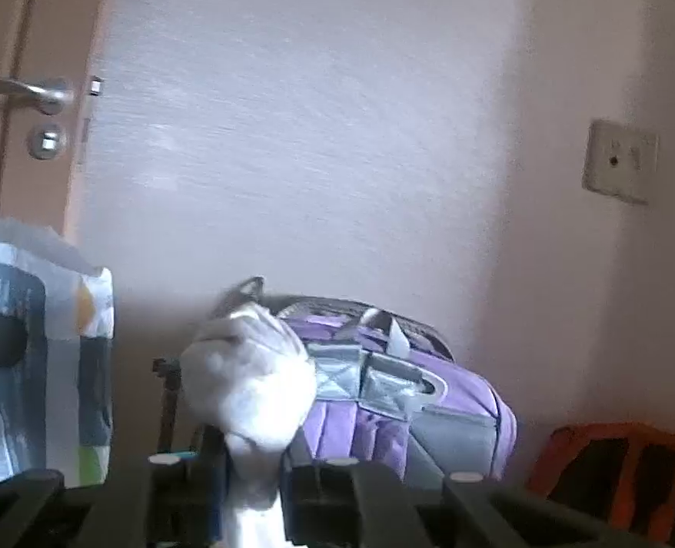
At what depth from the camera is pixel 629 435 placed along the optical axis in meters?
0.58

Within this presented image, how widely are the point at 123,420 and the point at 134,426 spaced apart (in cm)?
2.2

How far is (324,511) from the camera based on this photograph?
94mm

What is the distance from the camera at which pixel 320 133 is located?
0.73 metres

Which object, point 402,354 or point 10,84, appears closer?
point 402,354

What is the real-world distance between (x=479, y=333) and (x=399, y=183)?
20.8cm

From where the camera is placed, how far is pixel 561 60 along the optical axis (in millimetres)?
632

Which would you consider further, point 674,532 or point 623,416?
point 623,416

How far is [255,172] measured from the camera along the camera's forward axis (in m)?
0.75

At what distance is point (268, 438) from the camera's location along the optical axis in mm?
116

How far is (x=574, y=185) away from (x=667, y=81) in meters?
0.19

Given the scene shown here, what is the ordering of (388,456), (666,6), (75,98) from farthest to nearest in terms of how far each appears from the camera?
(75,98) > (666,6) > (388,456)

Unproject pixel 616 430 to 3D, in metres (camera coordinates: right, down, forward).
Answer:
(0.324, 0.172, 0.582)

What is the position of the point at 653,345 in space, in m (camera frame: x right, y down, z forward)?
(0.389, 0.081, 0.618)

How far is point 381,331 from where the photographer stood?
516mm

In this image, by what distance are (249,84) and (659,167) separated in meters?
0.54

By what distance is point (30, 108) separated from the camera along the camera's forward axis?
27.68 inches
